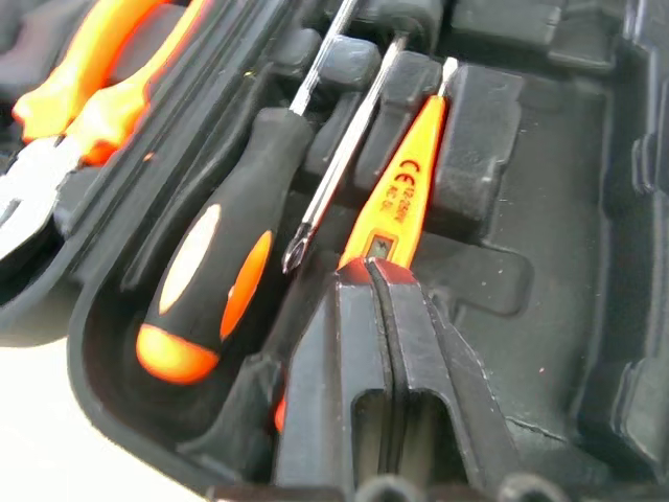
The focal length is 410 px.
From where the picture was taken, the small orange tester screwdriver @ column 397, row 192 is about 12 cm away.
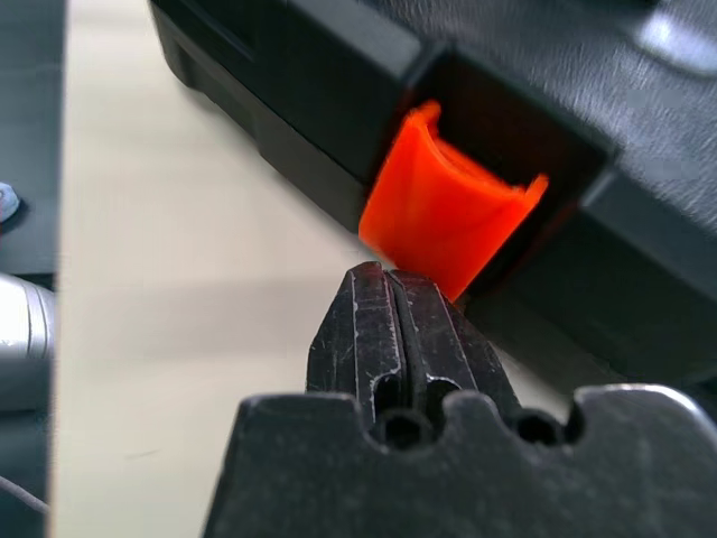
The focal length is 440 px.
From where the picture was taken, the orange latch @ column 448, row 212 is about 8 cm away.
